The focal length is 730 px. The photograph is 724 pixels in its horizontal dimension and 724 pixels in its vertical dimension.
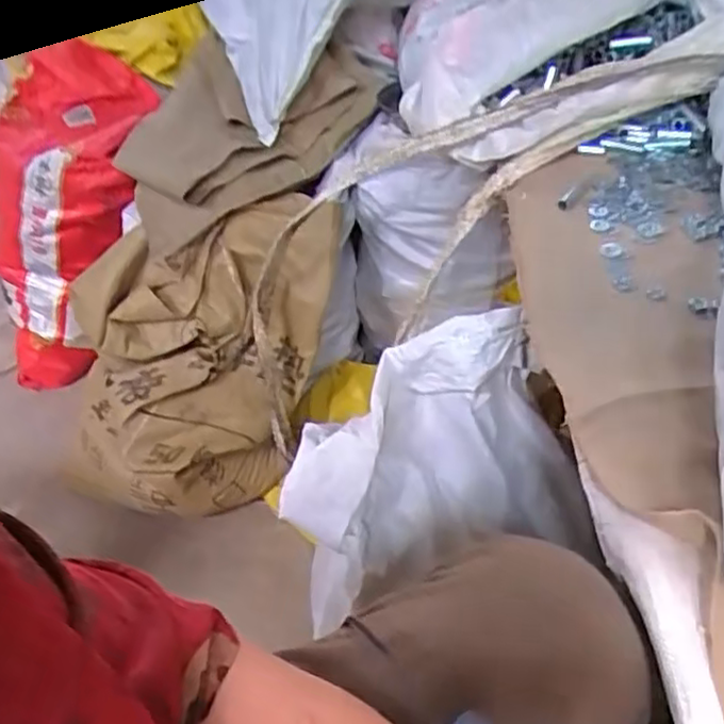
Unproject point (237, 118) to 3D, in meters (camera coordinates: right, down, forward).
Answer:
(-0.166, -0.325, 0.968)

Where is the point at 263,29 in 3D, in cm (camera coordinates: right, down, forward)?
(-12.3, -41.7, 90.9)

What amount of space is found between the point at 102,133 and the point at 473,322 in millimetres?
589

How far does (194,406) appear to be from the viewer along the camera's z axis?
937mm

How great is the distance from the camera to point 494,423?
2.331ft

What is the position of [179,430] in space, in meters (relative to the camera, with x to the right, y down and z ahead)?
(-0.235, 0.088, 0.931)

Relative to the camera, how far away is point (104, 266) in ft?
3.011

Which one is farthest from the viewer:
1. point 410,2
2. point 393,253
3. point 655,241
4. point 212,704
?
point 393,253

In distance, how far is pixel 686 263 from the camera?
23.43 inches

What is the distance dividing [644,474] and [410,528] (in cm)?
30.0

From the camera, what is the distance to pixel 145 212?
0.858m

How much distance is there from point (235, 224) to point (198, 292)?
3.85 inches

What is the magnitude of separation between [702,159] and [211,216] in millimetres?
534

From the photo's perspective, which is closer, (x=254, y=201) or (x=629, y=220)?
(x=629, y=220)

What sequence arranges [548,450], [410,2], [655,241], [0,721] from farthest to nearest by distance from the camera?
[410,2], [548,450], [655,241], [0,721]

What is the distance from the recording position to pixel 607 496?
0.432 metres

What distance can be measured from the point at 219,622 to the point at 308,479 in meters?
0.344

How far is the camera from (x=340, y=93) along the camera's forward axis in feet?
3.040

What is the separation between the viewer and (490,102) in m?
0.687

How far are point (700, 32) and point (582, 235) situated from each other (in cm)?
28.3

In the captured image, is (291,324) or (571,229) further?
(291,324)

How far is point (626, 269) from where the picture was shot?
586 mm
